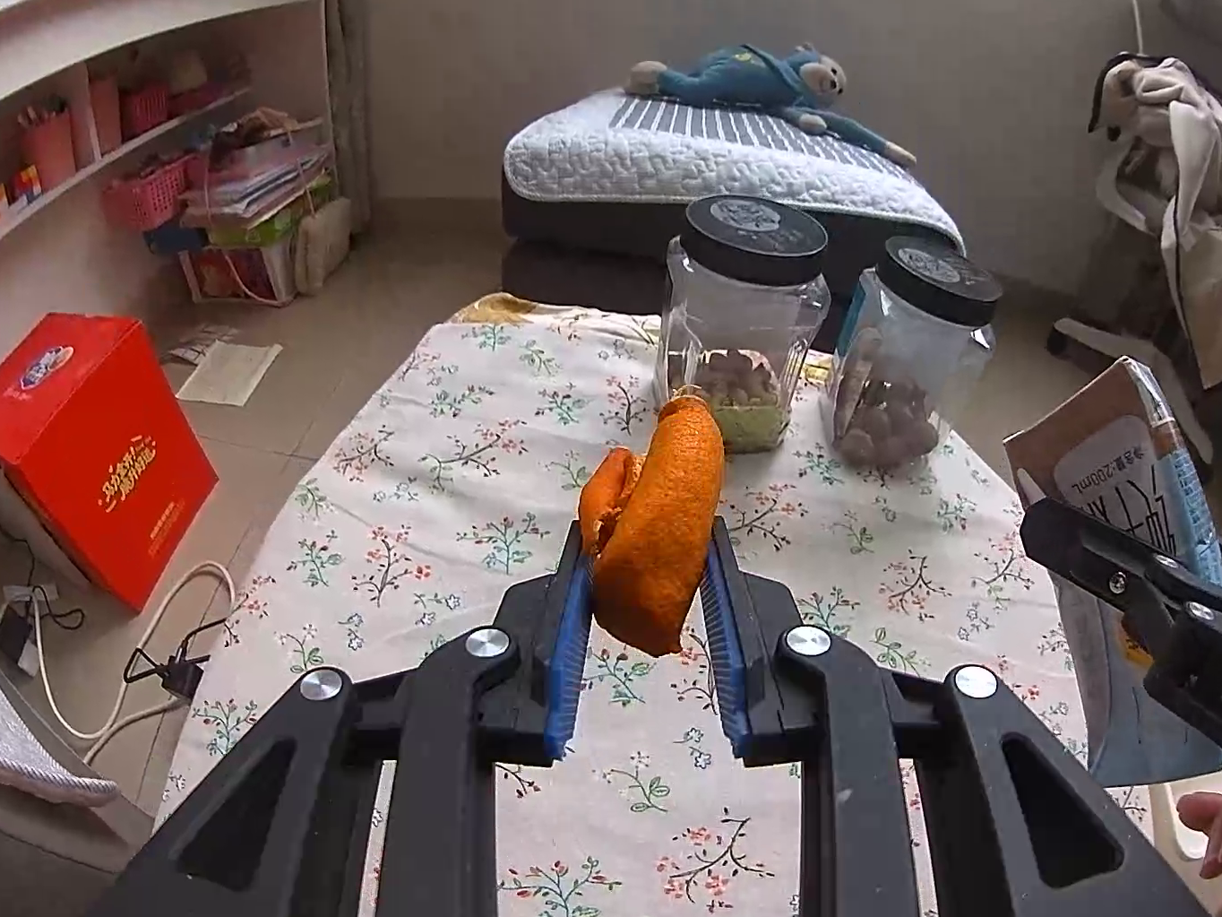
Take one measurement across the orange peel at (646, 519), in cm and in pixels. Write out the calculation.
Physical size ≈ 2.7 cm
Edges: (579, 504), (710, 534)
Size in the image = √((710 − 579)² + (534 − 504)²) = 134 px
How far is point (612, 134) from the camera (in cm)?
60.0
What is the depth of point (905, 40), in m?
0.881
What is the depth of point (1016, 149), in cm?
98.8
